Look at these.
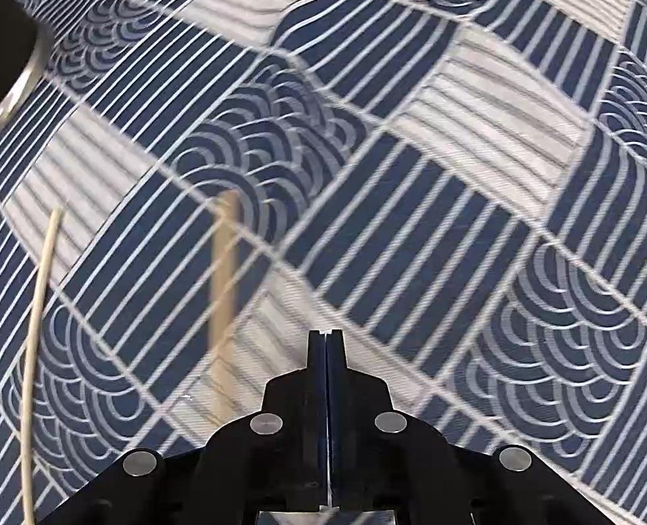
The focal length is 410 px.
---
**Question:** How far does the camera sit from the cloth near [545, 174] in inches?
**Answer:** about 5.8 inches

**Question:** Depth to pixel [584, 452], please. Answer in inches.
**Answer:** about 4.7 inches

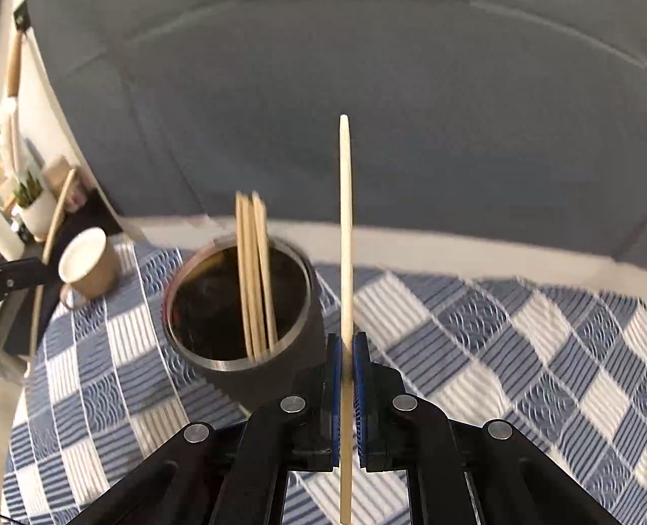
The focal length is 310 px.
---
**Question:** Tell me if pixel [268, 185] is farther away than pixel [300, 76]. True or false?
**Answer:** true

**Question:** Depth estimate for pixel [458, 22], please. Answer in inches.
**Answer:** about 7.7 inches

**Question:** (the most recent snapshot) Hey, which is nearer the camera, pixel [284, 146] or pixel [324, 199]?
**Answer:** pixel [284, 146]

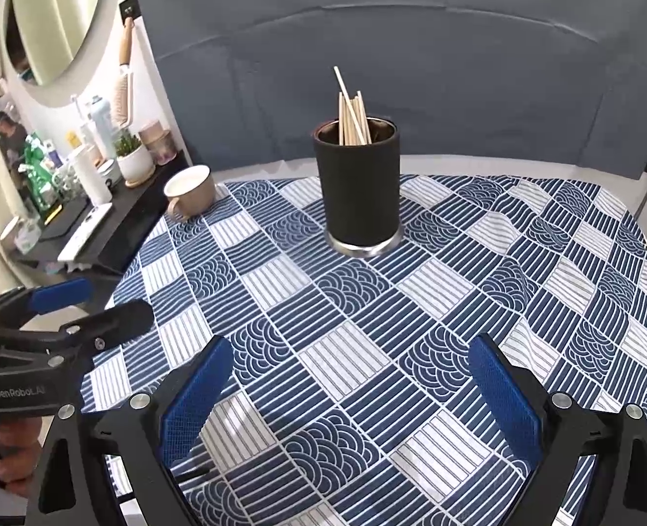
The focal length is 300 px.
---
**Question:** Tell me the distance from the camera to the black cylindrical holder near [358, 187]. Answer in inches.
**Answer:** about 13.6 inches

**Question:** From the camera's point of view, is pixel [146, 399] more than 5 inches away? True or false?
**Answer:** false

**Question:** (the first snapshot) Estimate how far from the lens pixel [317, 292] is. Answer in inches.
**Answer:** about 5.7 inches

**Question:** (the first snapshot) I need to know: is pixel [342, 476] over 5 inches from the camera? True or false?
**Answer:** false

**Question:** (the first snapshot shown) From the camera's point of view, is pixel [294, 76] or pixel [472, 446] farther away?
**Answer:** pixel [294, 76]

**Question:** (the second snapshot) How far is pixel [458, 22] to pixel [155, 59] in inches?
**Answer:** about 12.8 inches

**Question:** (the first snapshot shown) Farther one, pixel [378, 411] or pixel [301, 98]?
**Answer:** pixel [301, 98]

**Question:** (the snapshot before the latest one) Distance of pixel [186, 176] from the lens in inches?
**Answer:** about 16.3 inches

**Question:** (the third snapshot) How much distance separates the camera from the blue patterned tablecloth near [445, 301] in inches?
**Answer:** about 13.6 inches

